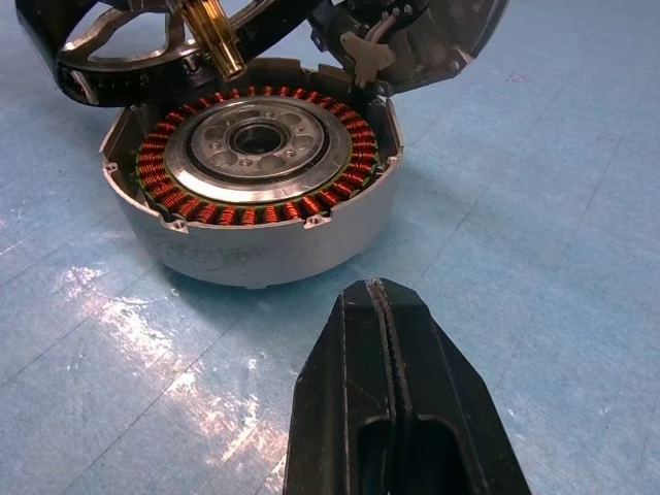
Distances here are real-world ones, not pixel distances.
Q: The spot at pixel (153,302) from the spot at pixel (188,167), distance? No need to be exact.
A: 2 inches
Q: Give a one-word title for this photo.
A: Motor
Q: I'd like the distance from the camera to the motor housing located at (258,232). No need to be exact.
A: 4 inches
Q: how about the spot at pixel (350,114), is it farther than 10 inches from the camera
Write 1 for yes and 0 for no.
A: 0
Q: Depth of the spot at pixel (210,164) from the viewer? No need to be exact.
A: 5 inches
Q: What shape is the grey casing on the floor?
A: Round and shallow, like a bowl
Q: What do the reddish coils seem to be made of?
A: Copper wire
